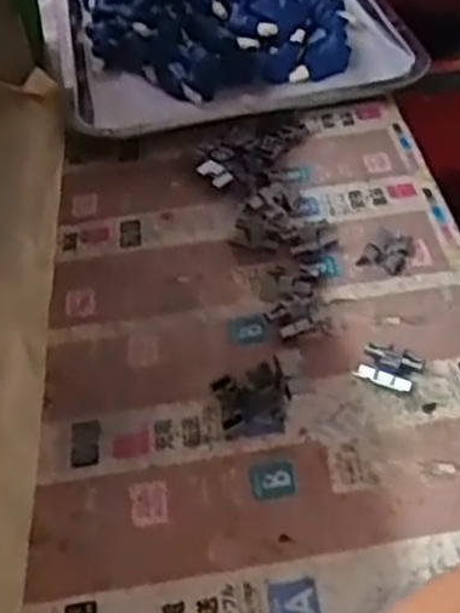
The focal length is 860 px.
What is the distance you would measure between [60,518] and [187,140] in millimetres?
286

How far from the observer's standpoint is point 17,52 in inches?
25.56

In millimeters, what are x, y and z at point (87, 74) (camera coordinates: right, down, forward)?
(-109, -178, 667)

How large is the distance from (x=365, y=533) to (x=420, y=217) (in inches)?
8.43

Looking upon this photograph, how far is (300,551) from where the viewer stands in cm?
35.6

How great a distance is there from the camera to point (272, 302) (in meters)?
0.461

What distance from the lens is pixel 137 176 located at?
0.570m

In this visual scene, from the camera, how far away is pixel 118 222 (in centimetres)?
53.5

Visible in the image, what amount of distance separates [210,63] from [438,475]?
0.372 metres

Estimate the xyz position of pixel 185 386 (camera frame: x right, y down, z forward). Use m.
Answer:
(-0.022, 0.040, 0.430)

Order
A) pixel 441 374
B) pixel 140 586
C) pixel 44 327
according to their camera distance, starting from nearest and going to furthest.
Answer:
pixel 140 586, pixel 441 374, pixel 44 327

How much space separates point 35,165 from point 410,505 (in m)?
0.361

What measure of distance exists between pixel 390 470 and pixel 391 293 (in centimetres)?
11.4

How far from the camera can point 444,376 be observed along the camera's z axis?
414 mm

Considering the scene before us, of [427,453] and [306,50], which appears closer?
[427,453]

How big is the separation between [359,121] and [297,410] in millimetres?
254

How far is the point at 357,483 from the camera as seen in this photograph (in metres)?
0.377

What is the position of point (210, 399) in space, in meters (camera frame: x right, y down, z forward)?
(-0.009, 0.045, 0.420)

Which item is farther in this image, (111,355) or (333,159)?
(333,159)

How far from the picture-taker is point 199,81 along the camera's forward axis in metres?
0.615

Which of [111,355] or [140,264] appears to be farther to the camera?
[140,264]

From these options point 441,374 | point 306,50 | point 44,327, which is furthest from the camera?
point 306,50

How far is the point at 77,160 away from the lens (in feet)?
1.928
